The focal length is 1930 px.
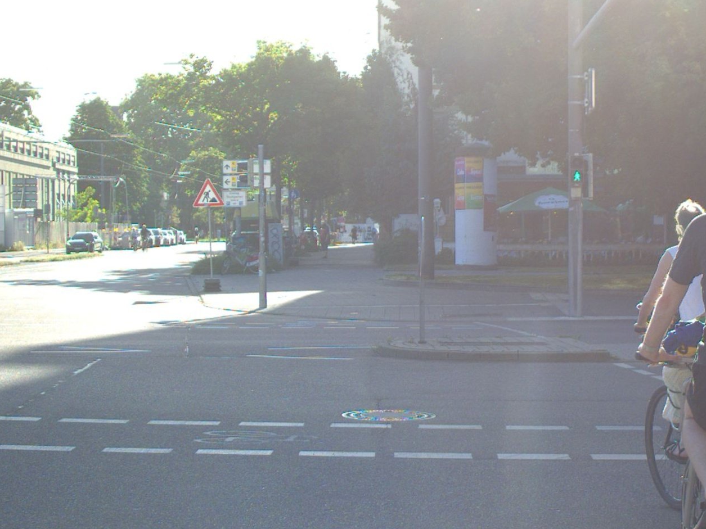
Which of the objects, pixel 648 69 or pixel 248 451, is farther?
pixel 648 69

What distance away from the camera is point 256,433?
14.5 meters

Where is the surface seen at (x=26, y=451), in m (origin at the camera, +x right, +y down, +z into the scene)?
(-2.23, 1.27, 13.20)

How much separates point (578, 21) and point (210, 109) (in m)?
35.5

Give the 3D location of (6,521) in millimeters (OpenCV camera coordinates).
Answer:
(-1817, 1342, 10159)

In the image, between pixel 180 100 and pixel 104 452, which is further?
pixel 180 100

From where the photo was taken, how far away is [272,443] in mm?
13859

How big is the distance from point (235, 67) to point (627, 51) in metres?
34.9

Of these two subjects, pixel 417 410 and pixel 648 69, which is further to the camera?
pixel 648 69

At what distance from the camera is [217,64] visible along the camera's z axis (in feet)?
249

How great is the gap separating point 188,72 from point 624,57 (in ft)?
119

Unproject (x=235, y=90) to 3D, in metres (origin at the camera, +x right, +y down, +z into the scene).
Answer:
(-4.45, -6.54, 73.21)

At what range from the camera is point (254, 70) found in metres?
73.3

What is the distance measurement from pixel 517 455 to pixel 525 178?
6470 centimetres

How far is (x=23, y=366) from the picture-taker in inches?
795

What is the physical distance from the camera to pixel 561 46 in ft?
139

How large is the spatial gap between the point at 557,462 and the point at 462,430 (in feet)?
6.22

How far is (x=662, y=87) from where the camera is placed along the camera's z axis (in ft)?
133

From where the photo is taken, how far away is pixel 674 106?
4153cm

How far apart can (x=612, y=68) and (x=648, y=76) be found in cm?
411

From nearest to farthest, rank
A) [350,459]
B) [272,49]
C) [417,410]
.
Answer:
[350,459] → [417,410] → [272,49]

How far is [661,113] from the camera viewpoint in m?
41.5

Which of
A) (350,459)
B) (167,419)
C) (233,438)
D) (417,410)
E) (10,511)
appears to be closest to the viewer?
(10,511)
